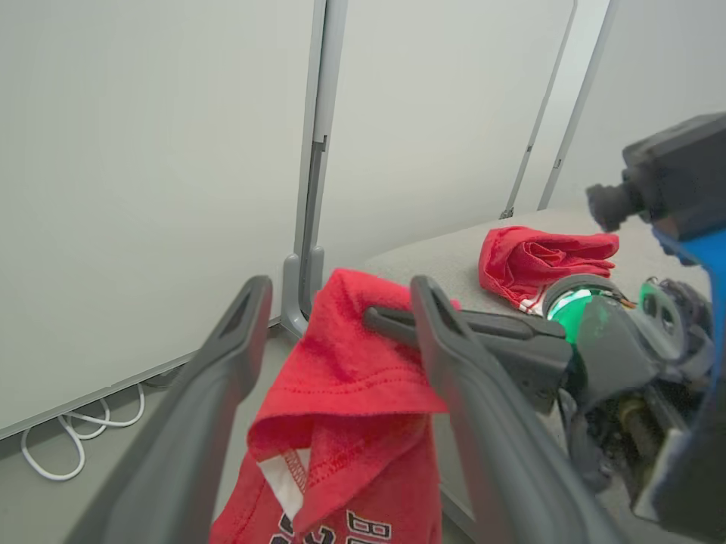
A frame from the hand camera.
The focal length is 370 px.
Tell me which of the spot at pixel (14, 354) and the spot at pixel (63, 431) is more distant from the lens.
Between the spot at pixel (14, 354) and the spot at pixel (63, 431), the more distant from the lens is the spot at pixel (63, 431).
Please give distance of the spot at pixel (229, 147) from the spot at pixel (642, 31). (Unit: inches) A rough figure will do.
distance from the spot at pixel (229, 147) to the spot at pixel (642, 31) is roughly 52 inches
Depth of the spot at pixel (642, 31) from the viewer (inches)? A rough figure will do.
The picture puts the spot at pixel (642, 31) at a depth of 44 inches.
